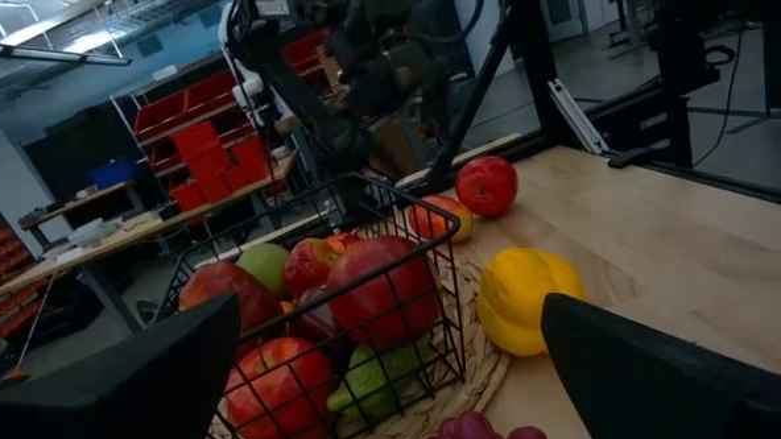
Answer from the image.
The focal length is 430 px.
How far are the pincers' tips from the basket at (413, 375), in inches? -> 9.3 inches
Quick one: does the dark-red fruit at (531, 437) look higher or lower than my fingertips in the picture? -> lower
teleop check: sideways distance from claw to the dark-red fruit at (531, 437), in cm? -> right: 8.3 centimetres
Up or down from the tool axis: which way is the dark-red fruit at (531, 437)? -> down
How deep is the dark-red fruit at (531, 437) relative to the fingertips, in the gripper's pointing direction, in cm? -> 8.8 centimetres
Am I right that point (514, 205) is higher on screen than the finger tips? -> yes
